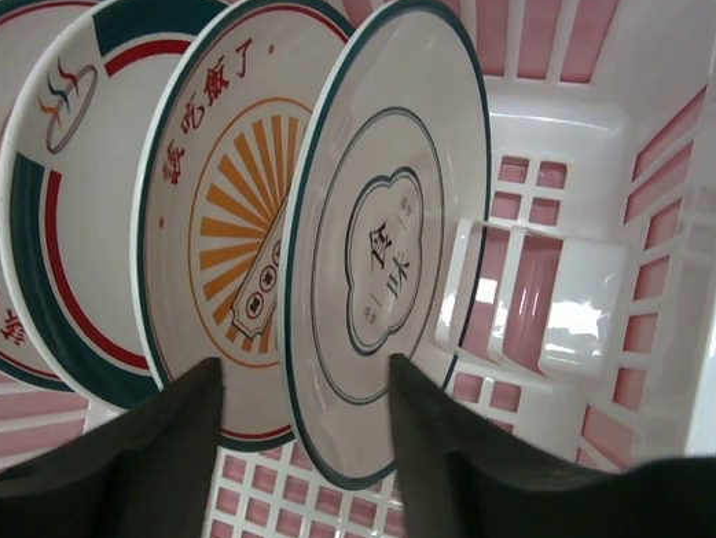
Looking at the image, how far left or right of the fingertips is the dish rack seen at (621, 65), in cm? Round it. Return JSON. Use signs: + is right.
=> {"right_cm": 14}
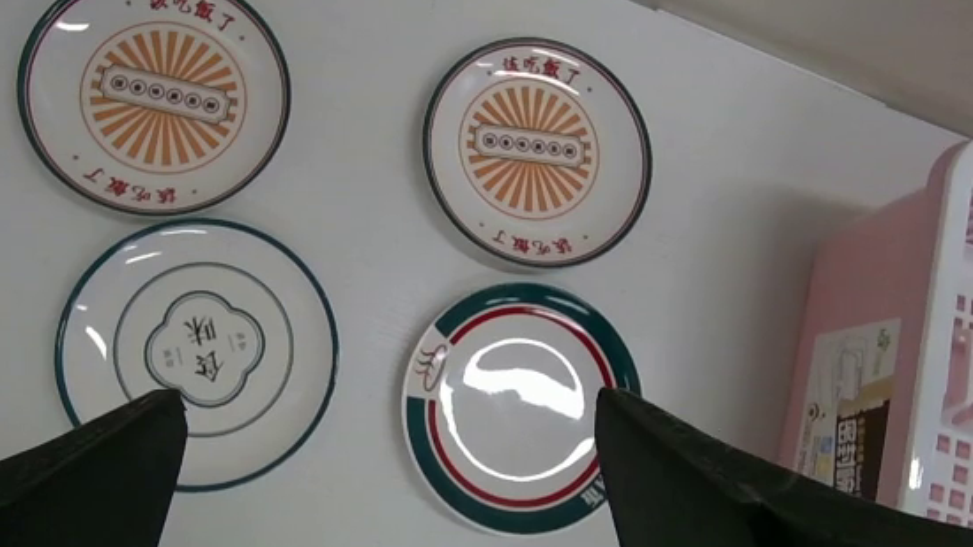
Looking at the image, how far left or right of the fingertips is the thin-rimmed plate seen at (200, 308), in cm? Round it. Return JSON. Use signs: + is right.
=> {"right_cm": -14}
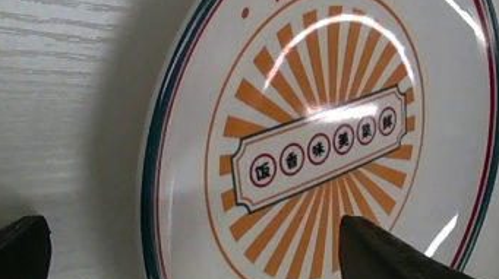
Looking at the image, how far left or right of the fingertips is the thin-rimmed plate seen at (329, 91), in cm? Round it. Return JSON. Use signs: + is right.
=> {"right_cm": 5}
